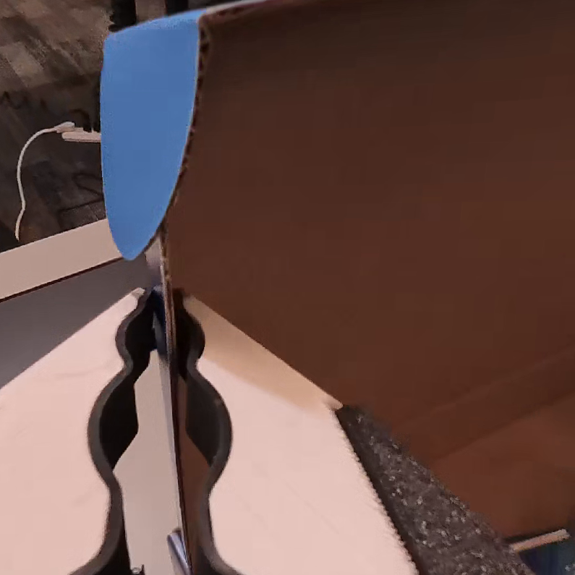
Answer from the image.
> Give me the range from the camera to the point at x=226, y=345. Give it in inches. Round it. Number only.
4
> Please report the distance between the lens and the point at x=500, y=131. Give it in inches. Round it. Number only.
8
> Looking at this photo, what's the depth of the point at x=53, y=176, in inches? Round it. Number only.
72
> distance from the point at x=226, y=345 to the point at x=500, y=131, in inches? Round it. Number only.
5
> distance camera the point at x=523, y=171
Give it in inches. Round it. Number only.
8
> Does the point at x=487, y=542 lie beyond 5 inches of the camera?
no
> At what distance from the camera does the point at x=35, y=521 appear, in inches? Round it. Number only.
3
